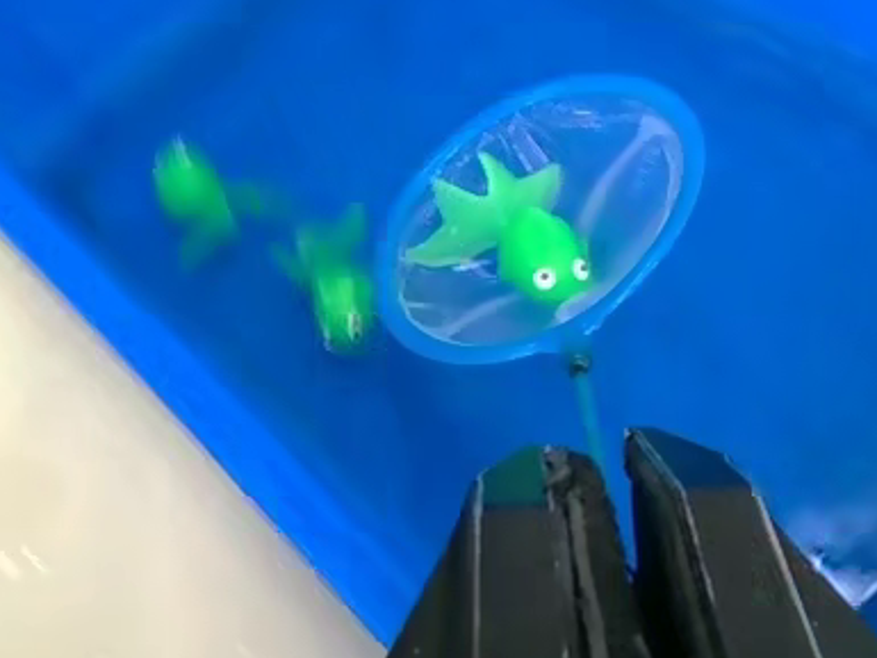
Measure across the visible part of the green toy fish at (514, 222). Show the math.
True size ≈ 3.4 cm
Opposite edges: (434, 198), (586, 245)
Size in pixels = sqrt((586 - 434)^2 + (245 - 198)^2) = 159 px
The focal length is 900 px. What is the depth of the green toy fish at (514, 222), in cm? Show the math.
Depth = focal length * true size / size in pixels = 900 * 3.4 / 159 = 19.2 cm
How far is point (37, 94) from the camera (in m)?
0.264
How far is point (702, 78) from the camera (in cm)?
24.9
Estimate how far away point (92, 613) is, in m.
0.252
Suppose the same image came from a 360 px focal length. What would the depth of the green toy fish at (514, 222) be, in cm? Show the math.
Depth = focal length * true size / size in pixels = 360 * 3.4 / 159 = 7.7 cm
